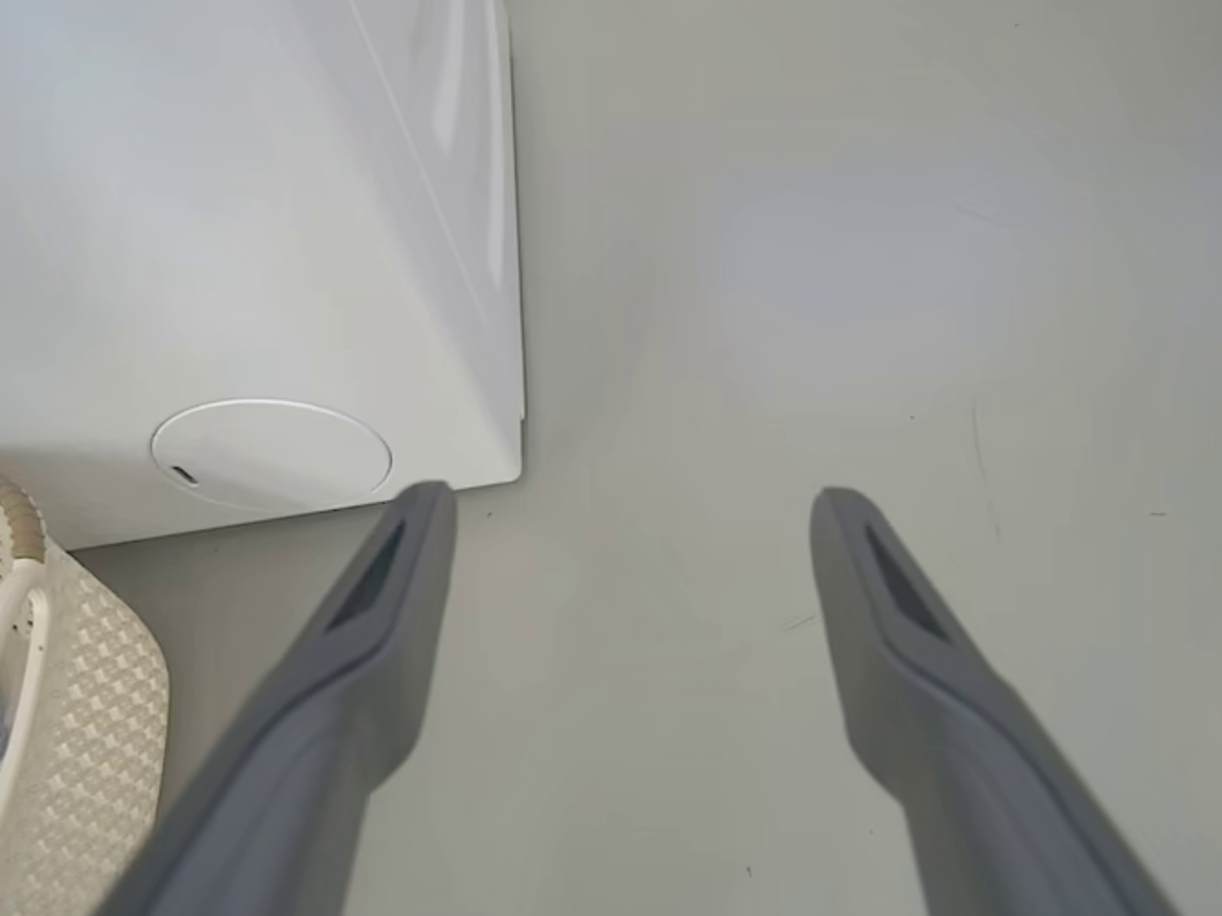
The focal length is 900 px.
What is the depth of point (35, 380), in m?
0.338
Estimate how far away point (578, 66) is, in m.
0.626
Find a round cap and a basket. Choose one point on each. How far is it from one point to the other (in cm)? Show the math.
Round cap: at (273, 455), depth ≈ 40.1 cm
Basket: at (110, 697), depth ≈ 36.8 cm
Offset in the image plane ≈ 11.2 cm
Depth offset = 40.1 - 36.8 = 3.3 cm
Straight-line distance = √(offset in the image plane² + depth offset²) = √(11.2² + 3.3²) = 11.7 cm
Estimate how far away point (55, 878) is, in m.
0.320
